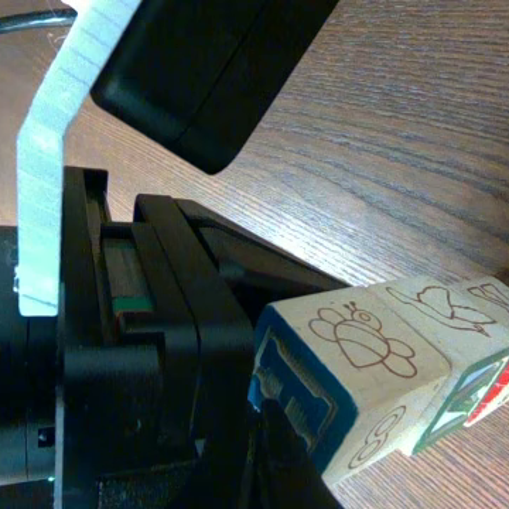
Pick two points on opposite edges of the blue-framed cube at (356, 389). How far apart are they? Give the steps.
Physical size ≈ 3.8 cm
Opposite edges: (274, 303), (401, 436)
Size in the image = √((401 - 274)² + (436 - 303)²) = 184 px
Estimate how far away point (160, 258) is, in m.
0.09
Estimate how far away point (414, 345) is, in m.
0.10
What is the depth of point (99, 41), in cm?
6.7
